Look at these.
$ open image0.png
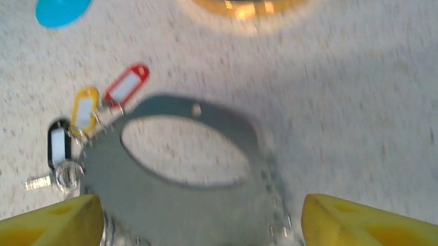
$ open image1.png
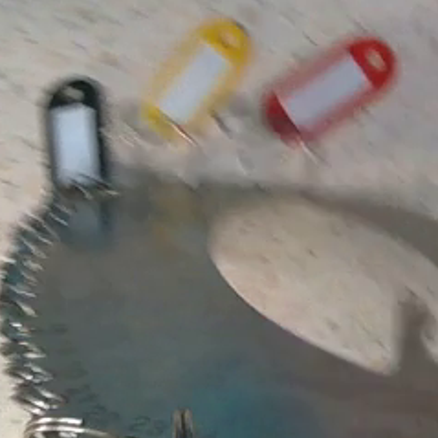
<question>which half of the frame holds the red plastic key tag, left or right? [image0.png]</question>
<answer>left</answer>
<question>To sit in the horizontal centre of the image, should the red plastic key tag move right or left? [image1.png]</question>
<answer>left</answer>
